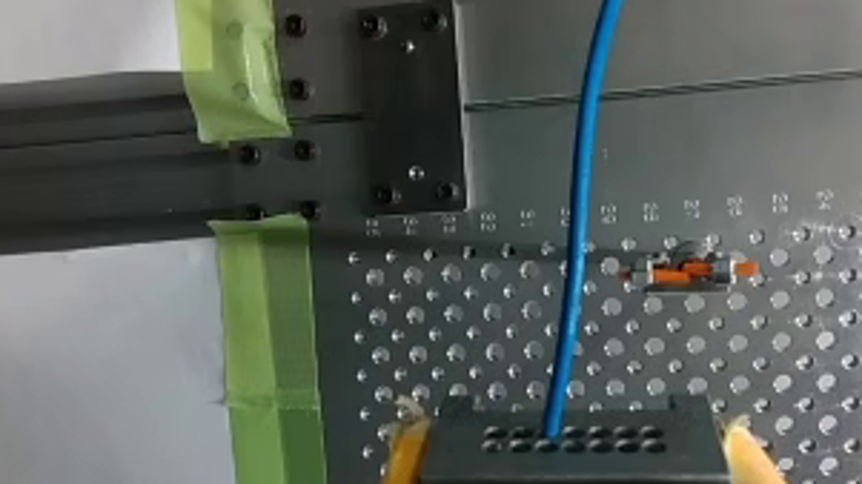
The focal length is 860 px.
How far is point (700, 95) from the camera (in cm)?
40.2
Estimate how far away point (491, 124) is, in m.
0.42
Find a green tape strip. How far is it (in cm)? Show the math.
Location: (227, 10)
Opposite edges: (181, 60), (272, 49)
Apparent size = sqrt((272 - 181)**2 + (60 - 49)**2) = 92 px
Actual size ~ 4.6 cm
Depth = focal length * actual size / apparent size = 860 * 4.6 / 92 = 43.0 cm
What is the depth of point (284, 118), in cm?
43.4
